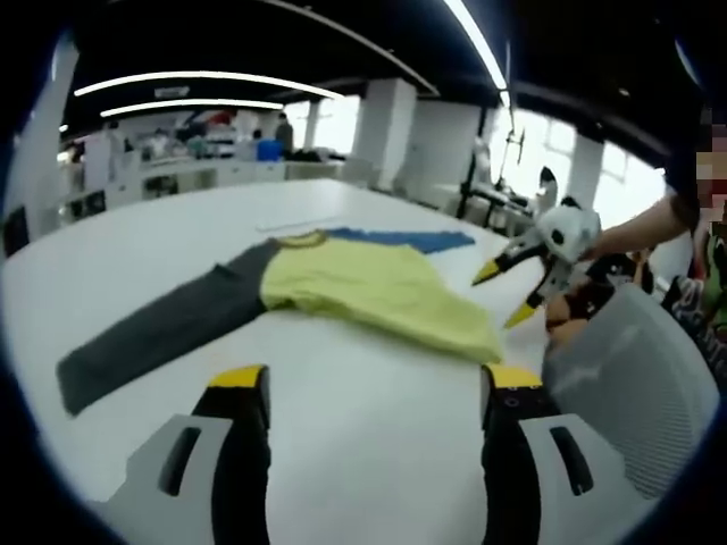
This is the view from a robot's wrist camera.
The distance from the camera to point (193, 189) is 2872 mm.
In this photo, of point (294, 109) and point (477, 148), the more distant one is point (294, 109).
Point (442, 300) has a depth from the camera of 299 mm.
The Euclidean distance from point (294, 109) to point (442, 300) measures 6932 mm.
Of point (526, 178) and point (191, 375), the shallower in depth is point (191, 375).
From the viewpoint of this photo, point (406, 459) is 140 mm away.
